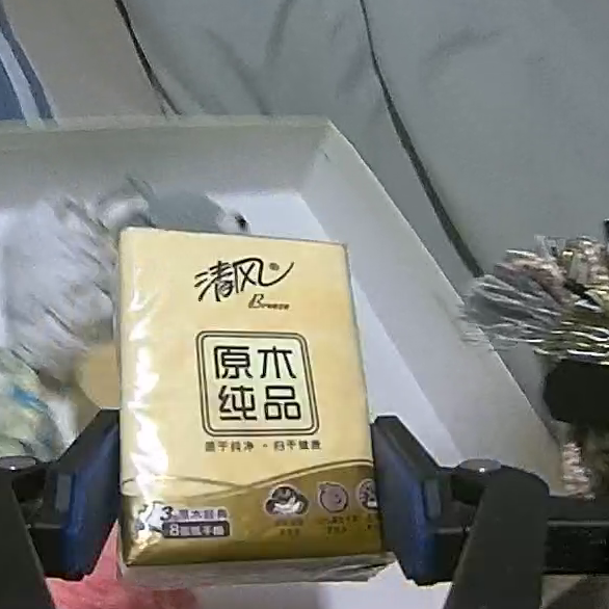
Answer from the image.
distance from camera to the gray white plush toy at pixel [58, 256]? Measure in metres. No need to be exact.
Depth: 0.30 meters.

